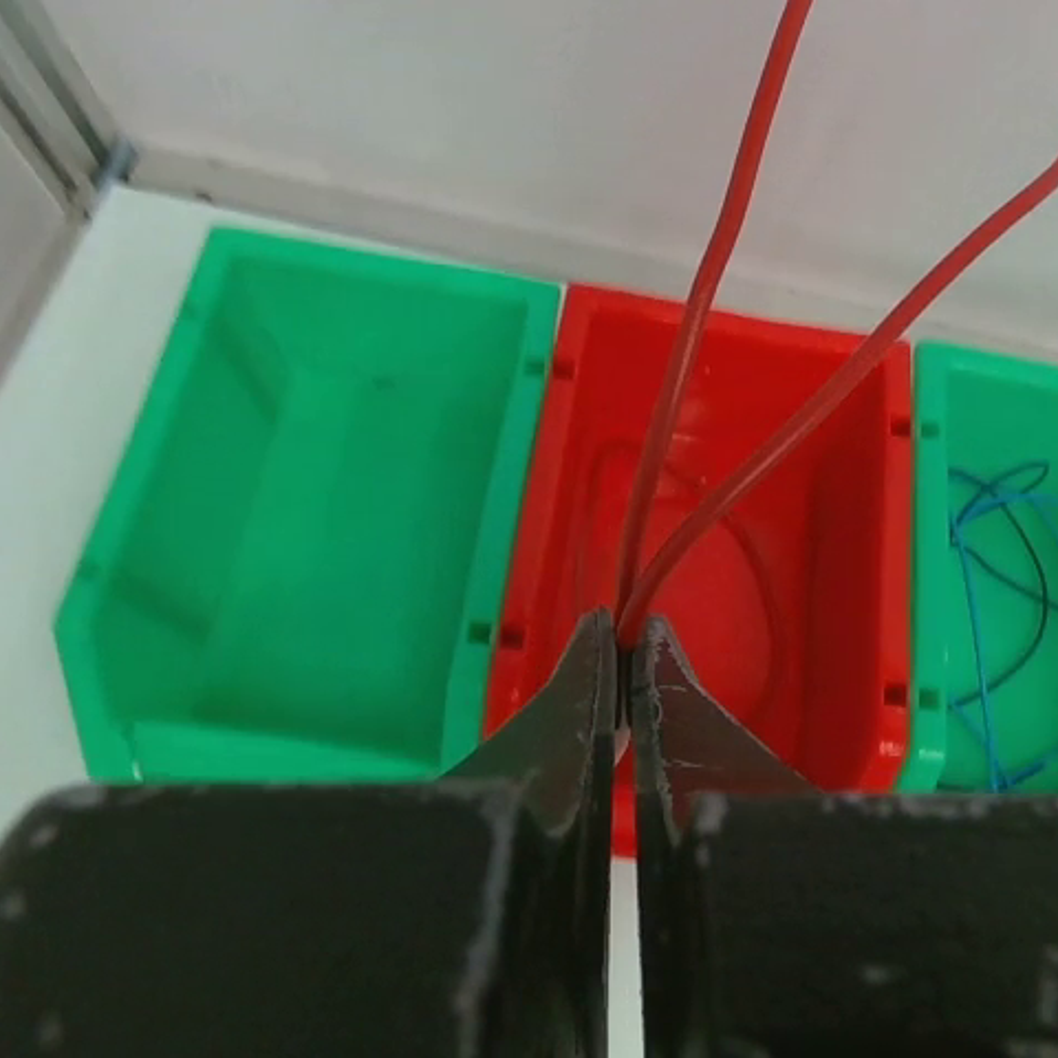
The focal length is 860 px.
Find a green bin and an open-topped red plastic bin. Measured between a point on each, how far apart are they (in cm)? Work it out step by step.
Green bin: at (283, 605), depth ≈ 31.6 cm
Open-topped red plastic bin: at (787, 600), depth ≈ 33.6 cm
Offset in the image plane ≈ 18.9 cm
Depth offset = 33.6 − 31.6 = 2.0 cm
Distance = √(offset in the image plane² + depth offset²) = √(18.9² + 2.0²) = 19.0 cm
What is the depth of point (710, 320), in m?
0.289
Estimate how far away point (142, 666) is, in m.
0.265
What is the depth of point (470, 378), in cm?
32.9
